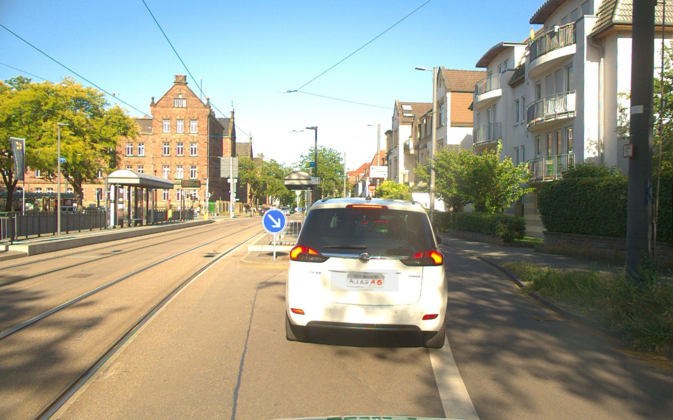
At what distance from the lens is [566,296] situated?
985 cm

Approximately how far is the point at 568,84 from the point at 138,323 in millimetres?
24527

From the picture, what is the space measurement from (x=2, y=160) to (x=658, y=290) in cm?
5381

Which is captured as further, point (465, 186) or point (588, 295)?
point (465, 186)

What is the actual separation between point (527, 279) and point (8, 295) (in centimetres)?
1012

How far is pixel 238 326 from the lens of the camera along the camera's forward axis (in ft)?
24.1

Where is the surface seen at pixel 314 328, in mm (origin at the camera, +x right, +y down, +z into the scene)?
(-278, 1184, 5784)

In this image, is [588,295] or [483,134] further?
[483,134]

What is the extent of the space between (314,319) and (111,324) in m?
3.27

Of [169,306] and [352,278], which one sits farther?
[169,306]

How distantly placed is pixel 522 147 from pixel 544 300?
2489 cm

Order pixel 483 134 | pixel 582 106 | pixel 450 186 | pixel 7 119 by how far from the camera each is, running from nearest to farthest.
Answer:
pixel 582 106, pixel 450 186, pixel 483 134, pixel 7 119

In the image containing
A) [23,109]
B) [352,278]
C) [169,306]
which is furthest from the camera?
[23,109]

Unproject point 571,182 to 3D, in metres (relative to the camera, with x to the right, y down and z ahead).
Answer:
(7.08, -0.72, 17.48)

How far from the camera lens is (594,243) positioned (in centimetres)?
1608

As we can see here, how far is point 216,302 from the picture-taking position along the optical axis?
9.06 metres

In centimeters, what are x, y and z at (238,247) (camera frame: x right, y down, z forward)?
(-392, 148, 2151)

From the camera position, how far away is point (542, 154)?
29.4 metres

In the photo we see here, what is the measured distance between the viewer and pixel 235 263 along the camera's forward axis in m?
15.1

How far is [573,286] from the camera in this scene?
10.2m

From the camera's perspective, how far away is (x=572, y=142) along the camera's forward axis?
25923 millimetres

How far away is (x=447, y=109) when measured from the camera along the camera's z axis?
4990 centimetres

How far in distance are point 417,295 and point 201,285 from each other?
6.35 m
